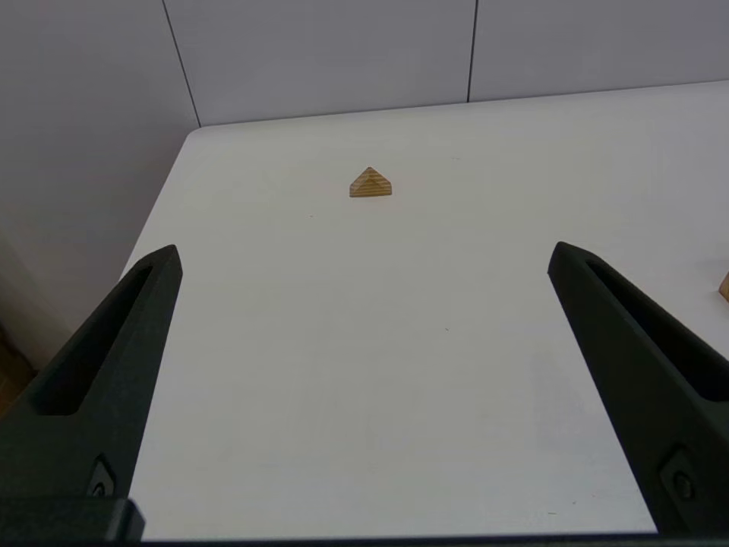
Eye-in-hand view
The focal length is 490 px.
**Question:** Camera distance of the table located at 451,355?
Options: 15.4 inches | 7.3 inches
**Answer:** 15.4 inches

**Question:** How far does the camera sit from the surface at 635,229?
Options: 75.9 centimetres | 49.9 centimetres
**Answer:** 49.9 centimetres

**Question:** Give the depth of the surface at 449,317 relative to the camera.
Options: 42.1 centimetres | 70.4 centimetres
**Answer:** 42.1 centimetres

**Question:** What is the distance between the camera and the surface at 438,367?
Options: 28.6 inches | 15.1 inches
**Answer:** 15.1 inches

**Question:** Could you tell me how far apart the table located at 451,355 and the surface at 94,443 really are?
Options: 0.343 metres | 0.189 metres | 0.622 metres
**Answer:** 0.343 metres

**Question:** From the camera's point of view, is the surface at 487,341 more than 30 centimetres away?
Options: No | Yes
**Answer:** Yes

